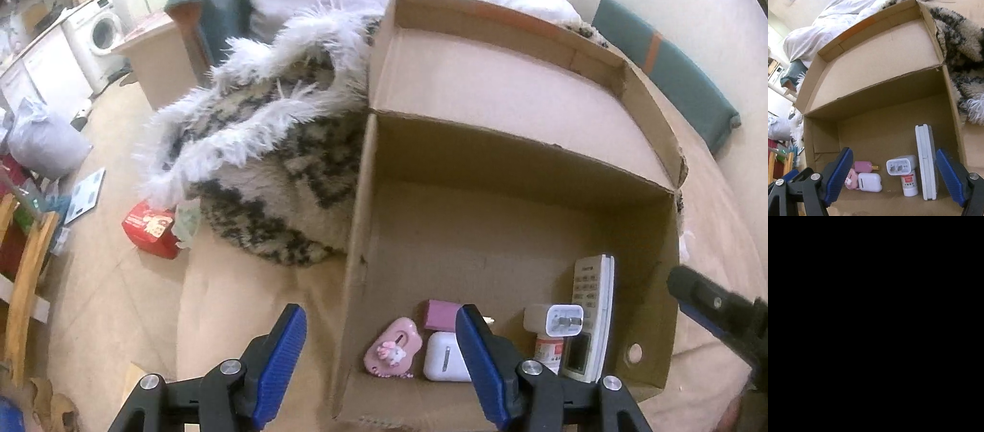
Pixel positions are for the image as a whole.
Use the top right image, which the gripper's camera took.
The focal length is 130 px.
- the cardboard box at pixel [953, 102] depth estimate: 12 centimetres
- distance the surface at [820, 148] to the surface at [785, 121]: 190 centimetres
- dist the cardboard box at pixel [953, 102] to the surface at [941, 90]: 9 centimetres
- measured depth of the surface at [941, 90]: 20 centimetres
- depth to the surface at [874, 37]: 27 centimetres
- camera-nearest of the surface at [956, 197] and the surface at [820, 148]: The surface at [956, 197]
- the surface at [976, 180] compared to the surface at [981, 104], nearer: The surface at [976, 180]
